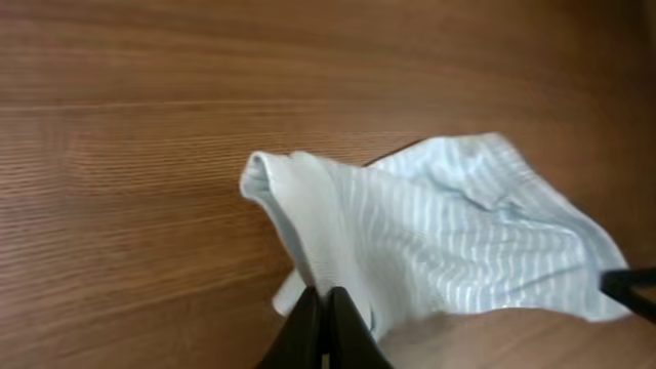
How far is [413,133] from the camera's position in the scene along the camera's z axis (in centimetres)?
28.3

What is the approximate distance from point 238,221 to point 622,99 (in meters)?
0.63

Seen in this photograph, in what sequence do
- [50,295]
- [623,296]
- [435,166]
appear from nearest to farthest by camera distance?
[50,295] → [623,296] → [435,166]

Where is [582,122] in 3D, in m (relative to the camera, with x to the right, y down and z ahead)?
(0.340, -0.084, 0.440)

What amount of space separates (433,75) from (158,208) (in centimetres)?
25.4

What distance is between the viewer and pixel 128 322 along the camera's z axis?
0.17 metres

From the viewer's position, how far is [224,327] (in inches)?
7.39

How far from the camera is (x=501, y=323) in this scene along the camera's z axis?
0.30m

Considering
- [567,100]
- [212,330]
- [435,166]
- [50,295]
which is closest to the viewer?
[50,295]

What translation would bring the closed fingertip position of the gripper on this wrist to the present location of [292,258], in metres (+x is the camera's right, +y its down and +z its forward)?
(-0.022, 0.013, 0.117)

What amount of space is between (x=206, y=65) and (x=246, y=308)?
0.490ft

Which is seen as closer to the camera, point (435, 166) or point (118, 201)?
point (118, 201)

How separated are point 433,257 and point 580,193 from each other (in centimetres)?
27.9

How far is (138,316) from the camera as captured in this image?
0.17m

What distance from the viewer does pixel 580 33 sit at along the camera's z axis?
0.48m

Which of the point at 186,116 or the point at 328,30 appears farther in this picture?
the point at 328,30

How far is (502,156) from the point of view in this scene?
32.8 cm

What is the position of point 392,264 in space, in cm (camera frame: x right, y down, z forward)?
(4.6, 5.8, 24.2)

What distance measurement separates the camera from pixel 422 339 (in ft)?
0.83

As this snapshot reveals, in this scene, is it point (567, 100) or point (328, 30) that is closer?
point (328, 30)

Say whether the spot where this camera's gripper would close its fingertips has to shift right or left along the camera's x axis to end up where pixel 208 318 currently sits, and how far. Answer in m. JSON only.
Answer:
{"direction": "left", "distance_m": 0.066}

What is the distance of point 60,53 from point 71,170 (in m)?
0.06

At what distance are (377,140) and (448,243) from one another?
10.1cm

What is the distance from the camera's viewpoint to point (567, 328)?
13.86 inches

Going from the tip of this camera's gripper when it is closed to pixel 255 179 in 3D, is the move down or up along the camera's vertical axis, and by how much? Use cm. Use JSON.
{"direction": "up", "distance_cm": 3.7}

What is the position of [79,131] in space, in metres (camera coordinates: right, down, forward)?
(-0.127, -0.027, 0.168)

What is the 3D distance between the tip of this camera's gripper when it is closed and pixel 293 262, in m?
0.12
